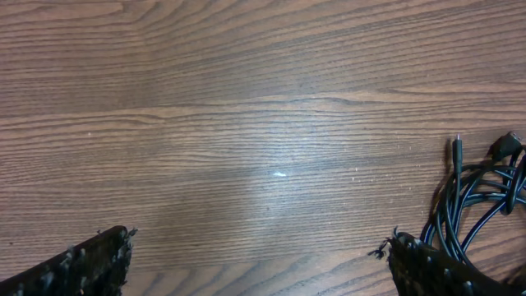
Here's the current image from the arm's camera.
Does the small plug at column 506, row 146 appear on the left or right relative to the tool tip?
right

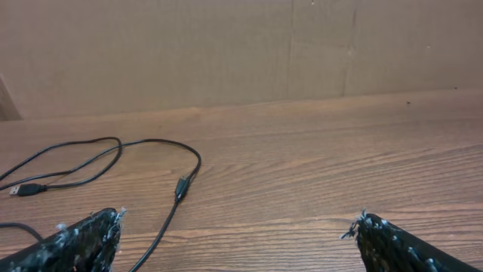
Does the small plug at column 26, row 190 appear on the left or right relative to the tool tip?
left

